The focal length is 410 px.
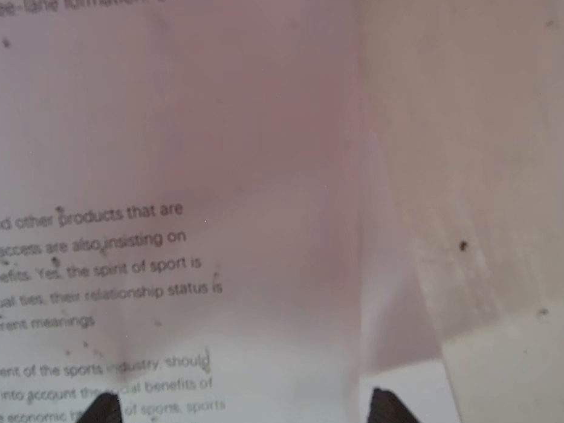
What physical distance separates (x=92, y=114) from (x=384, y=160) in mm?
63

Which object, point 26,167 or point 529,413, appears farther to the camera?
point 529,413

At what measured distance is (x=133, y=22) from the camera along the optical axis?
0.250 feet

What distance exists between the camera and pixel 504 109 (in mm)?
88

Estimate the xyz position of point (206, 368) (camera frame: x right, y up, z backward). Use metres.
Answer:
(-0.020, -0.037, -0.104)

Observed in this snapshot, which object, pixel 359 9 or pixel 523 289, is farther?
pixel 523 289

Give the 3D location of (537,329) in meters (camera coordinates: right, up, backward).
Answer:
(0.061, -0.026, -0.107)

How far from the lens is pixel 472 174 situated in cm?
9.3

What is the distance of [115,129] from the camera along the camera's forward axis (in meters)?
0.083

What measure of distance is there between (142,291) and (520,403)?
99mm

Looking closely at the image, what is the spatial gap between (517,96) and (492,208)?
23 millimetres

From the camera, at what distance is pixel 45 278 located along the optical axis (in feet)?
0.304

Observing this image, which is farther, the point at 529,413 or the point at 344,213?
the point at 529,413

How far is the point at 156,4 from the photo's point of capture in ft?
0.248

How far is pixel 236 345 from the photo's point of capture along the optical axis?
0.102m

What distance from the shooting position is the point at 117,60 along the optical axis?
78 millimetres

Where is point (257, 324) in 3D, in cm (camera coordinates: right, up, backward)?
(-0.7, -2.5, -10.1)

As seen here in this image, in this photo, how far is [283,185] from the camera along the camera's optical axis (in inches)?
3.54

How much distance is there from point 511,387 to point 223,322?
0.244 ft

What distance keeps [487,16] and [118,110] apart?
0.250ft
